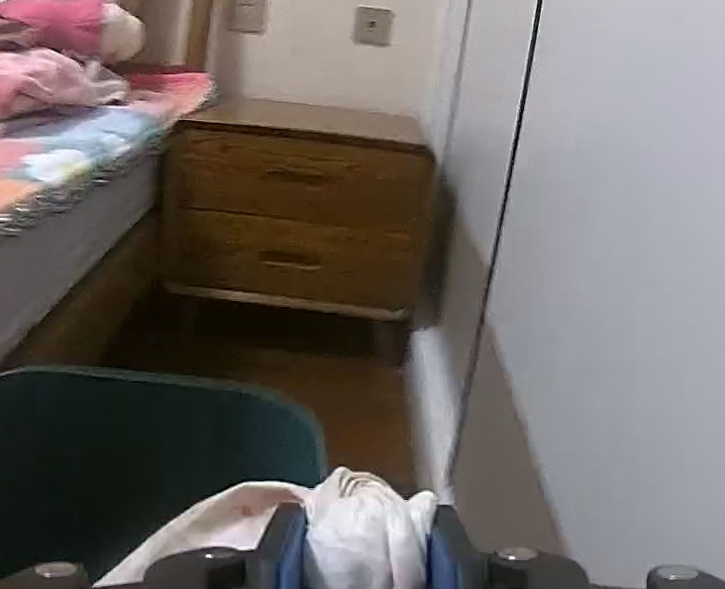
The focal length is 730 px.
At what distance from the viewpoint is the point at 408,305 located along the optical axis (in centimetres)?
139.9

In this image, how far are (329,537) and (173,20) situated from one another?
155.5cm

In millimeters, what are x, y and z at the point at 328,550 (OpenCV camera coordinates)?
(-6, 43, 120)

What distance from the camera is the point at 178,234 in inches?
52.80

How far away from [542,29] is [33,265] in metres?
0.629

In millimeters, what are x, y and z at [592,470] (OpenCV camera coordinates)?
(158, 119, 479)

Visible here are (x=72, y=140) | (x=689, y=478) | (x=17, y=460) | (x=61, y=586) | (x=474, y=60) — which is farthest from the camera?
(x=474, y=60)

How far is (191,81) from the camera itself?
146.3cm

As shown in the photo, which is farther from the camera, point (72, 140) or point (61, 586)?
point (72, 140)

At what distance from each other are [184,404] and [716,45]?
0.379 m

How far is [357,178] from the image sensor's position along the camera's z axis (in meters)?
1.320

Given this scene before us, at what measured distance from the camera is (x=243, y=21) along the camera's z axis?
1562mm

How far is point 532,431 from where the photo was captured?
637 millimetres

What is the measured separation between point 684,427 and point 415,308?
1.053 metres

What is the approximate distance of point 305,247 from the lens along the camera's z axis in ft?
4.462

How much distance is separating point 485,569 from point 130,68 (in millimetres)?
1539

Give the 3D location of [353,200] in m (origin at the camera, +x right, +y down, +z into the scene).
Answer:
(-0.017, -0.170, 1.332)

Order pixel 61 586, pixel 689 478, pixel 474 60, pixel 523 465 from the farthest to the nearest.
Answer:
pixel 474 60, pixel 523 465, pixel 689 478, pixel 61 586

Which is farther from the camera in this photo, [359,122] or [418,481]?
[359,122]

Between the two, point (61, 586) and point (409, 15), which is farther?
point (409, 15)

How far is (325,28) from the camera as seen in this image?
5.167 ft

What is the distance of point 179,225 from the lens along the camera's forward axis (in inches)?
52.59

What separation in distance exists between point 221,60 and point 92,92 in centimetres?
50.6
